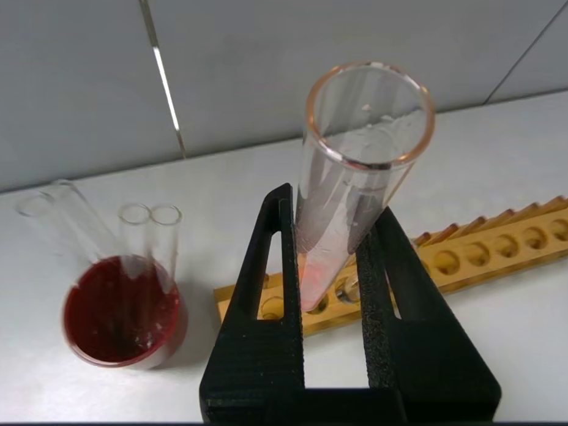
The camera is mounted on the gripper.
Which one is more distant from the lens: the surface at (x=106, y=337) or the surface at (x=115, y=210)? the surface at (x=115, y=210)
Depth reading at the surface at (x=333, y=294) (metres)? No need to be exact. 0.31m
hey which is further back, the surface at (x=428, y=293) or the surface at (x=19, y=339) the surface at (x=19, y=339)
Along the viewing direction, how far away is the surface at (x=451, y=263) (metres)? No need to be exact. 0.33m
